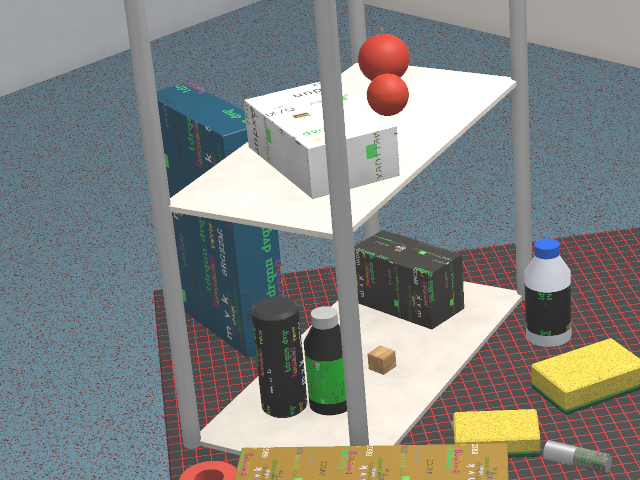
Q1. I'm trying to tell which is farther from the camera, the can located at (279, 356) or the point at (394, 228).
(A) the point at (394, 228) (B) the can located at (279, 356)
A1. (A)

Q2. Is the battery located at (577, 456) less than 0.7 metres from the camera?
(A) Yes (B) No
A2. (B)

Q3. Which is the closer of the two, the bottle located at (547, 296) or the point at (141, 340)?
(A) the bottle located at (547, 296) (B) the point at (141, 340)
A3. (A)

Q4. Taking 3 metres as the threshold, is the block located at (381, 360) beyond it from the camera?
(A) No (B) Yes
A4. (A)

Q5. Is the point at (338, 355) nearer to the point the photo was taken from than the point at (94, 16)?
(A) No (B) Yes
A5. (B)

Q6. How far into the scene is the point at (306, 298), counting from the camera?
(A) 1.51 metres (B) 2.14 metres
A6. (B)

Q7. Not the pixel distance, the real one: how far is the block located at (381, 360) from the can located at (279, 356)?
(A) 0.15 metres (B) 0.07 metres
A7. (A)

